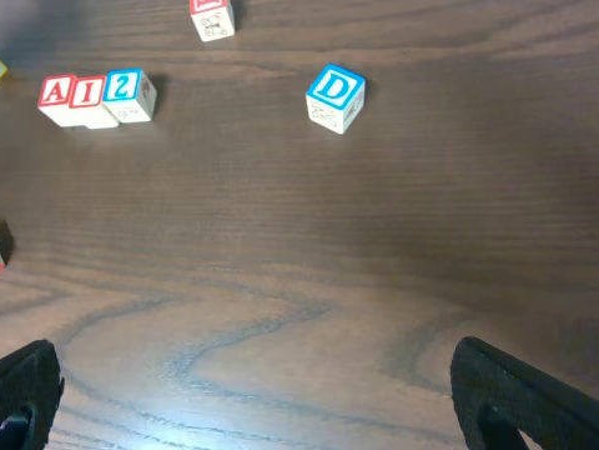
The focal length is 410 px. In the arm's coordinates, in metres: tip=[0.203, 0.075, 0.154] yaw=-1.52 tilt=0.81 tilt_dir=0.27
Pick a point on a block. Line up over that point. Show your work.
Block: pixel (335, 94)
Going straight down, the gripper lands at: (312, 374)
Offset right in the picture ~ 0.027 m
Offset up in the picture ~ 0.176 m
Picture right, in the arm's axes = (cos(yaw), sin(yaw)) = (cos(-1.52), sin(-1.52)) = (0.051, -0.999)
Picture up, in the arm's axes = (-sin(yaw), cos(yaw)) = (0.999, 0.051)
Move = offset right * picture right + offset up * picture up = 0.027 * (0.051, -0.999) + 0.176 * (0.999, 0.051) = (0.177, -0.018) m
Goal = tip + move = (0.203, 0.075) + (0.177, -0.018) = (0.380, 0.057) m
Length of the move = sqrt(0.177**2 + (-0.018)**2) = 0.178 m
Already lined up (within 0.02 m)? 0.178 >= 0.02, so no
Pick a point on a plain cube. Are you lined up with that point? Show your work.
Plain cube: pixel (91, 113)
Going straight down, the gripper lands at: (312, 374)
Offset right in the picture ~ -0.161 m
Offset up in the picture ~ 0.192 m
Picture right, in the arm's axes = (cos(yaw), sin(yaw)) = (cos(-1.52), sin(-1.52)) = (0.051, -0.999)
Picture up, in the arm's axes = (-sin(yaw), cos(yaw)) = (0.999, 0.051)
Move = offset right * picture right + offset up * picture up = -0.161 * (0.051, -0.999) + 0.192 * (0.999, 0.051) = (0.184, 0.171) m
Goal = tip + move = (0.203, 0.075) + (0.184, 0.171) = (0.387, 0.246) m
Length of the move = sqrt(0.184**2 + 0.171**2) = 0.251 m
Lined up (within 0.02 m)? 0.251 >= 0.02, so no
